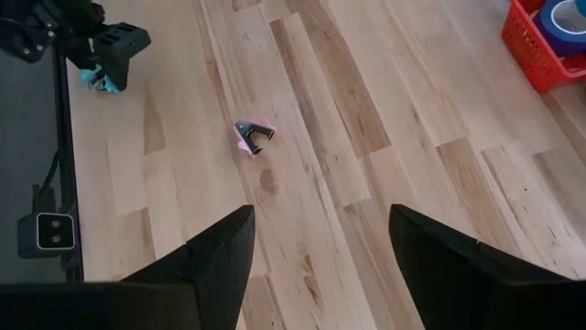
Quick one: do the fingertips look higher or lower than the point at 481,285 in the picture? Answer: In the picture, the fingertips appear higher than the point at 481,285.
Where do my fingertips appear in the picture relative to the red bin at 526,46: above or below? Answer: The fingertips appear below the red bin at 526,46 in the picture.
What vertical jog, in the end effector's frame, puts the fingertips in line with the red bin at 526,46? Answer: The TCP, moving up or down in the gripper frame to center on the red bin at 526,46, needs to go 65 millimetres up.
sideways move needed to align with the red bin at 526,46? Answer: Relative to the jaws, the side-to-side position of the red bin at 526,46 is 241 millimetres to the right.
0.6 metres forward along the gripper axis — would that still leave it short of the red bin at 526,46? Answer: no
